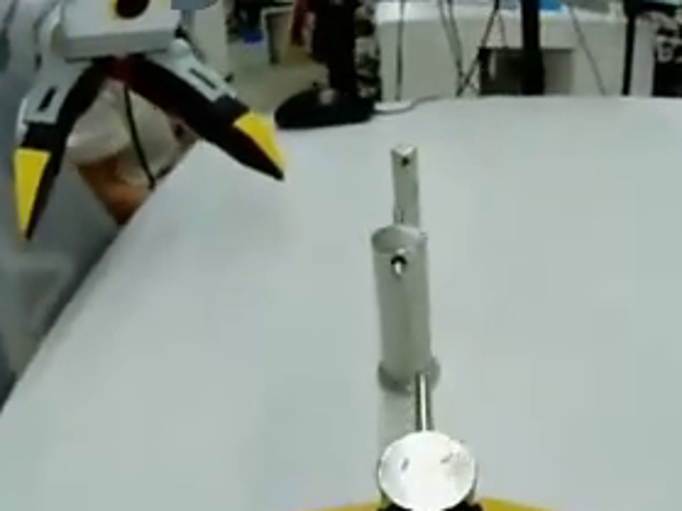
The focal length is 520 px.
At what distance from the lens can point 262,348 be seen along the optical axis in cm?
23.4

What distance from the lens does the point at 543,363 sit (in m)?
0.201

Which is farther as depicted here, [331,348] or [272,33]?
[272,33]

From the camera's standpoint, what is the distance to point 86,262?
348 millimetres

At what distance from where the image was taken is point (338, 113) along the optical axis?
1.804 ft

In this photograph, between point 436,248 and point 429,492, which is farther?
point 436,248

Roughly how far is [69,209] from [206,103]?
0.141 m

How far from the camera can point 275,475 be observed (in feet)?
0.559

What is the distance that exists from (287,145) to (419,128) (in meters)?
0.134

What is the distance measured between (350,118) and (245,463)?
438 millimetres

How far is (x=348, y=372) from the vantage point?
0.213 metres

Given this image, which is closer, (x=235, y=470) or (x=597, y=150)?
(x=235, y=470)

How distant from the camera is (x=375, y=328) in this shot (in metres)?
0.236

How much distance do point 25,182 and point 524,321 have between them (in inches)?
10.19

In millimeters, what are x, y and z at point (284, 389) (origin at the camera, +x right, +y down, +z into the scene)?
(-24, 55, 209)

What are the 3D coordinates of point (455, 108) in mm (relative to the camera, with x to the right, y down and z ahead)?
(129, -170, 567)

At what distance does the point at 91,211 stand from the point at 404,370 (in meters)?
0.298

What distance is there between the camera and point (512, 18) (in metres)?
1.841

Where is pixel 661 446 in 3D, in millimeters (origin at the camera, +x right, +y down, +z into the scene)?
(113, 69, 151)

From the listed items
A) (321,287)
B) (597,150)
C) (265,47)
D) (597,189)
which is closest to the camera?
(321,287)

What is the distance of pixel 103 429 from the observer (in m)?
0.198

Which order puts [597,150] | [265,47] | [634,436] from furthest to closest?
1. [265,47]
2. [597,150]
3. [634,436]

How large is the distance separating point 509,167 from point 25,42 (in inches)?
15.61
